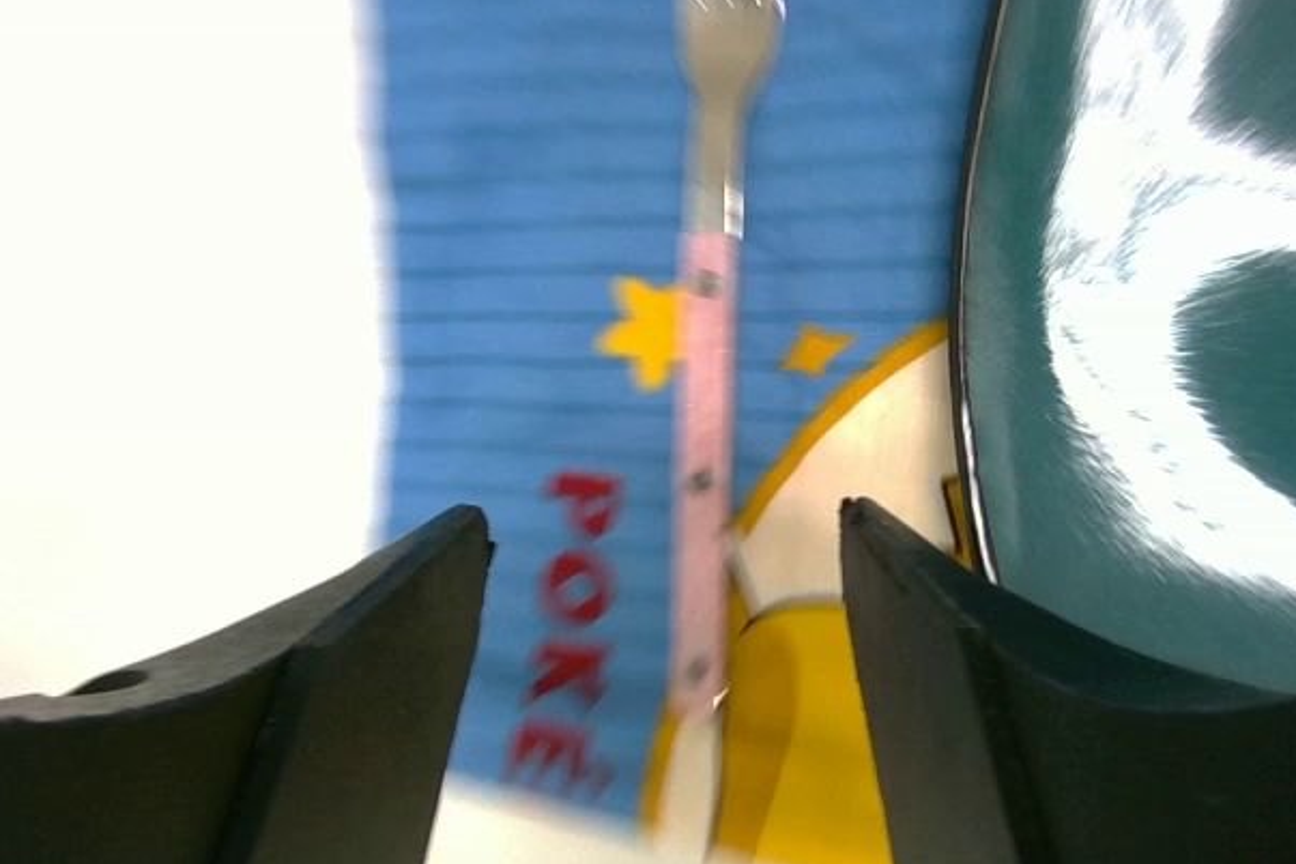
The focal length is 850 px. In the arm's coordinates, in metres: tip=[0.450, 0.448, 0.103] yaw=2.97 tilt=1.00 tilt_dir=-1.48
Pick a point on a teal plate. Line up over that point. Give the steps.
Teal plate: at (1161, 276)
Where the gripper would land: (771, 505)
Offset right in the image ≈ 0.087 m
Offset up in the image ≈ 0.049 m
Image right, in the arm's axes = (cos(yaw), sin(yaw)) = (cos(2.97), sin(2.97)) = (-0.985, 0.171)
Image up, in the arm's axes = (-sin(yaw), cos(yaw)) = (-0.171, -0.985)
Move = offset right × image right + offset up × image up = 0.087 × (-0.985, 0.171) + 0.049 × (-0.171, -0.985) = (-0.094, -0.033) m
Goal = tip + move = (0.450, 0.448) + (-0.094, -0.033) = (0.356, 0.415) m
Distance to move = √((-0.094)² + (-0.033)²) = 0.100 m
Lined up already (within 0.02 m)? 0.100 ≥ 0.02, so no
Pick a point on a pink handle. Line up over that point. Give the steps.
Pink handle: at (703, 319)
Where the gripper would land: (771, 505)
Offset right in the image ≈ -0.016 m
Offset up in the image ≈ 0.047 m
Image right, in the arm's axes = (cos(yaw), sin(yaw)) = (cos(2.97), sin(2.97)) = (-0.985, 0.171)
Image up, in the arm's axes = (-sin(yaw), cos(yaw)) = (-0.171, -0.985)
Move = offset right × image right + offset up × image up = -0.016 × (-0.985, 0.171) + 0.047 × (-0.171, -0.985) = (0.008, -0.049) m
Goal = tip + move = (0.450, 0.448) + (0.008, -0.049) = (0.458, 0.399) m
Distance to move = √(0.008² + (-0.049)²) = 0.050 m
Lined up already (within 0.02 m)? 0.050 ≥ 0.02, so no
